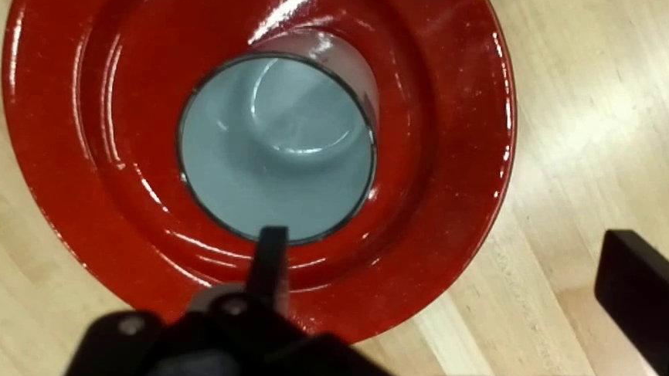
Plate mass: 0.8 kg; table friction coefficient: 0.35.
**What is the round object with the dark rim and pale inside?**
It is a cup.

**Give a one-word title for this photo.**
Tableware

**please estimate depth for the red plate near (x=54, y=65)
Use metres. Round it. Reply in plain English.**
Depth: 0.29 meters.

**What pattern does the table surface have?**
It has a light wood-grain pattern with visible plank seams.

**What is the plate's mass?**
The plate's mass is 0.8 kg.

